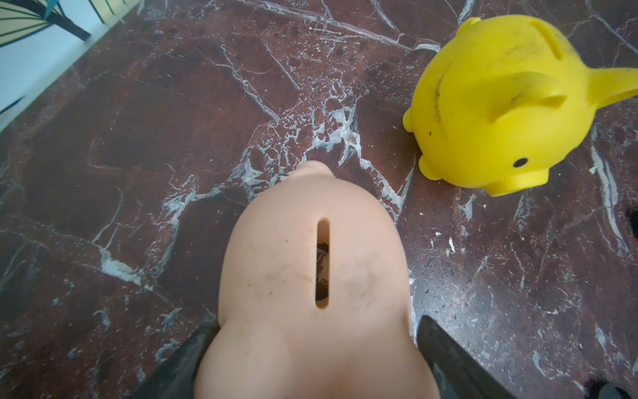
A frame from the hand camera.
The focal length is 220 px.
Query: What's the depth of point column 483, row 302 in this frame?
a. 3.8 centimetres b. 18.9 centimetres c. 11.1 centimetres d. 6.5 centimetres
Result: b.
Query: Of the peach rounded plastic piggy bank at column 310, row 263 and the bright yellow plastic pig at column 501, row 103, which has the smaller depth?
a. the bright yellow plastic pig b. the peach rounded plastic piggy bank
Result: b.
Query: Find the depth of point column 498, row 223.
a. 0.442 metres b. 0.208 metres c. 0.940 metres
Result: b.
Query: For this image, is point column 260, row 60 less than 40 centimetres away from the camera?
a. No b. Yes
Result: b.
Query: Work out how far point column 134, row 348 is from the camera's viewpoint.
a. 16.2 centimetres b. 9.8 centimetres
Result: a.
